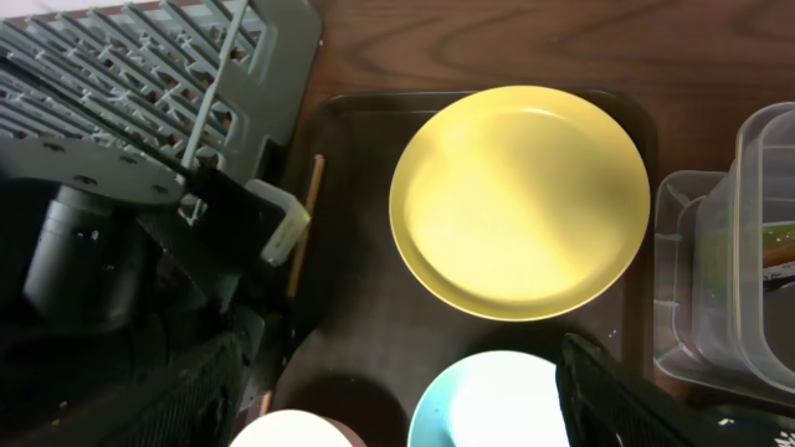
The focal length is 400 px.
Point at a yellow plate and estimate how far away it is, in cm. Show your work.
Location: (519, 199)
Edges: (389, 203), (649, 203)
Apparent size = 649 − 389 = 260 px
True size ≈ 18.5 cm
Distance from the camera = focal length × true size / apparent size = 400 × 18.5 / 260 = 28.5 cm
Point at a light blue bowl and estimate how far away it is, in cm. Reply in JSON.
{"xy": [490, 404], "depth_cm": 27.4}
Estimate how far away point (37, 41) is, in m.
0.493
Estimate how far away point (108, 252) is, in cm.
15.1
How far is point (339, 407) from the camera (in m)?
0.308
